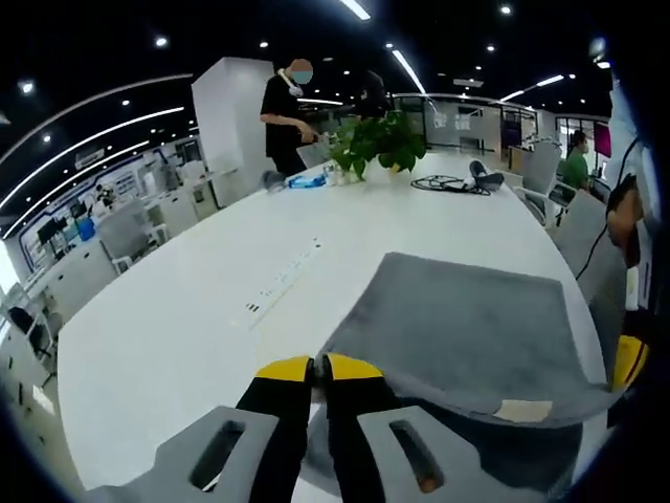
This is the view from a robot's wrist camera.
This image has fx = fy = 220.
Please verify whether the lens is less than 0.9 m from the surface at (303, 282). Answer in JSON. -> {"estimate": true}
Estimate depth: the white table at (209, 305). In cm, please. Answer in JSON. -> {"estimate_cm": 34.9}
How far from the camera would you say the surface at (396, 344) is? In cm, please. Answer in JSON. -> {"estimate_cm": 23.3}
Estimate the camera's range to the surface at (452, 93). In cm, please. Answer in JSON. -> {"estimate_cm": 443.3}
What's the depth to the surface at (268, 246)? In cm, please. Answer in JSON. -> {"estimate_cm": 50.9}
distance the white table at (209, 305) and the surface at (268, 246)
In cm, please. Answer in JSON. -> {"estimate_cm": 20.6}
